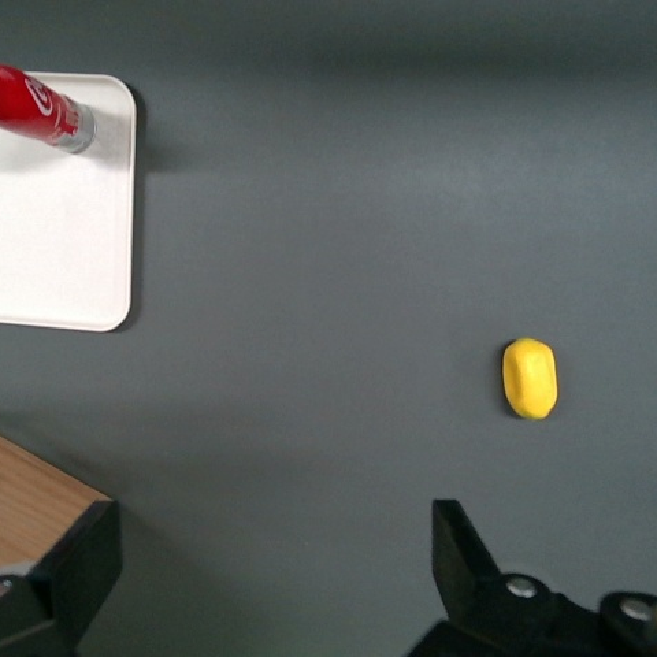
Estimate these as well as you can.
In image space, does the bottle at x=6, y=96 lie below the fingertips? no
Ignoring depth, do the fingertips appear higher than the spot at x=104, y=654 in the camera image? yes
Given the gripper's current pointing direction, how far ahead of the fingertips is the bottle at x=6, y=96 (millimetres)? approximately 293 mm
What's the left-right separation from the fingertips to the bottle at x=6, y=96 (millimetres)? left: 231 mm
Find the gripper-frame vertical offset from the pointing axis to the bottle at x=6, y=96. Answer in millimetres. up: 205 mm
